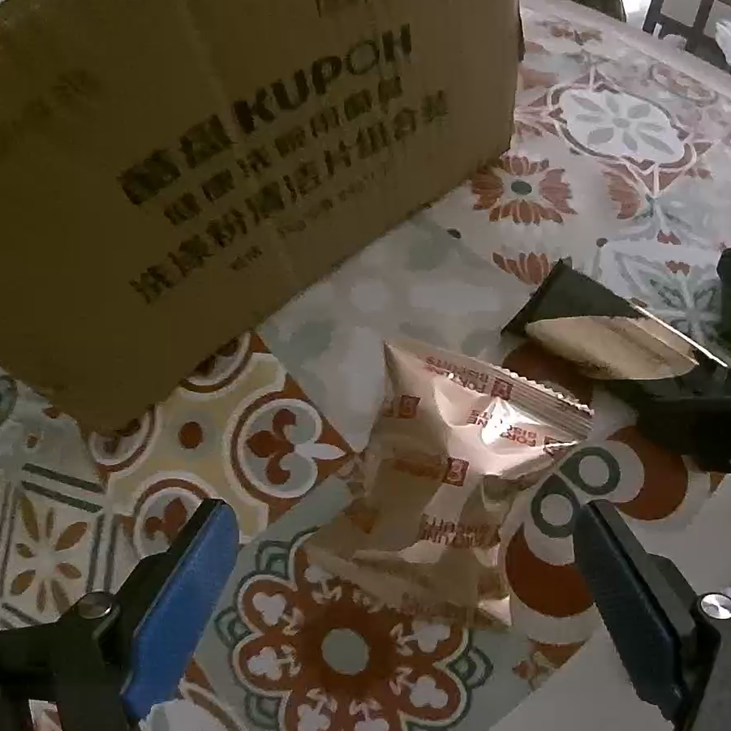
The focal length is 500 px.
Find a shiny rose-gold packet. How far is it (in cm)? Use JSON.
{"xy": [462, 435], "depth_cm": 12.9}
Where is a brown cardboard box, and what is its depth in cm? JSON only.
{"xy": [215, 101], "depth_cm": 11.3}
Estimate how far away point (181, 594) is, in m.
0.08
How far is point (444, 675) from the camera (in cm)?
13.3
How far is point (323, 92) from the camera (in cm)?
13.4
